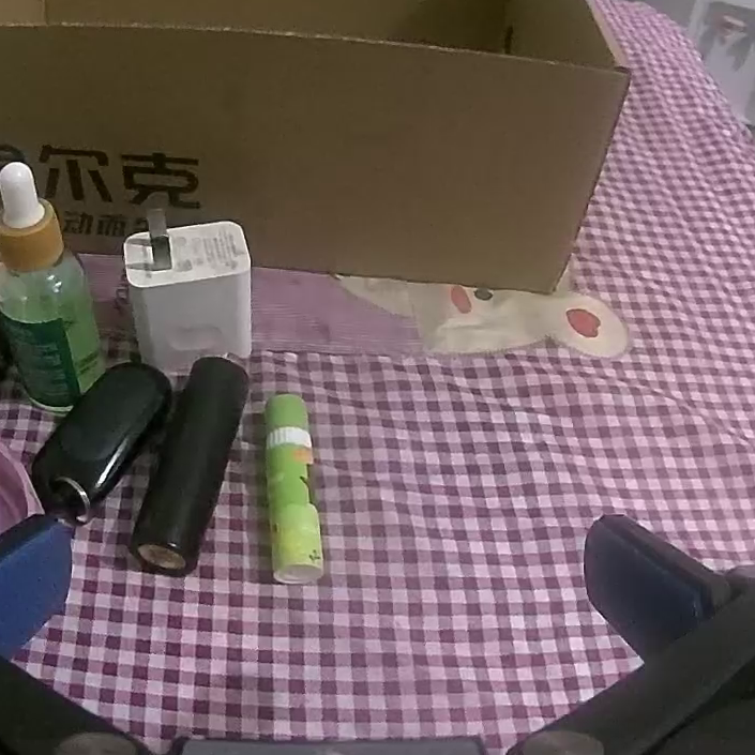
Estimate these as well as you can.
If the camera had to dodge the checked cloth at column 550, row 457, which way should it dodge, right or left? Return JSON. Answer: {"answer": "left"}
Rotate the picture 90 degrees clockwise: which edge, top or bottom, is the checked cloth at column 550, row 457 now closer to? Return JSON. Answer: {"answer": "bottom"}
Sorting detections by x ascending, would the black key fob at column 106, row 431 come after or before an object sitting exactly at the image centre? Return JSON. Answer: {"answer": "before"}
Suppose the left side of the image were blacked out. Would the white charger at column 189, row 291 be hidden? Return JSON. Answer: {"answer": "yes"}
